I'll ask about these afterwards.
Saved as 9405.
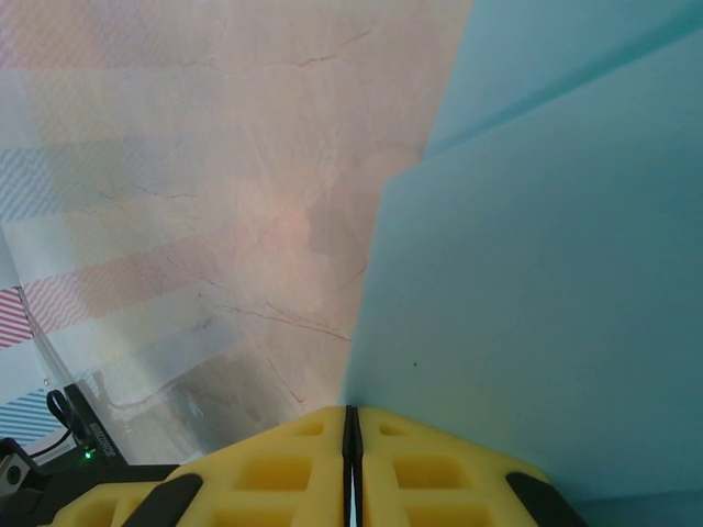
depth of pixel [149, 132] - 13 cm
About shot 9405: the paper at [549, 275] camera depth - 5 cm
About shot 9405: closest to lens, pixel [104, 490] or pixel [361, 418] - Pixel [361, 418]
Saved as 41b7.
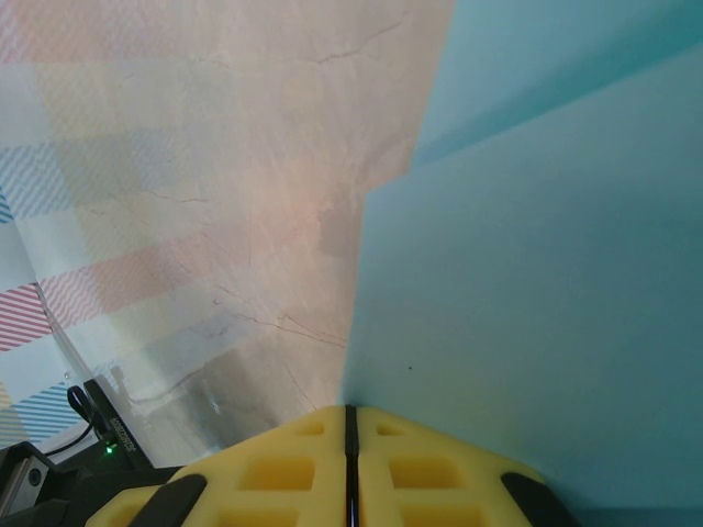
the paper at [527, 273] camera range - 5 cm
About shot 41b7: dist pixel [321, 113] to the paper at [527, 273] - 4 cm
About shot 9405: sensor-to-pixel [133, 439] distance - 30 cm
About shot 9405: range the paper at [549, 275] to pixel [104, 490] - 14 cm
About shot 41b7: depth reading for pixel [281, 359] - 11 cm
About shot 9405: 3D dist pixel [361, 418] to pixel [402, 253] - 3 cm
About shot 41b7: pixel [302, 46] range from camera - 7 cm
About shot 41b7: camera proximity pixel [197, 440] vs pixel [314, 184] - Pixel [314, 184]
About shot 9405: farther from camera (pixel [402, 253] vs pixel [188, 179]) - Pixel [188, 179]
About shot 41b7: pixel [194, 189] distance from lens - 12 cm
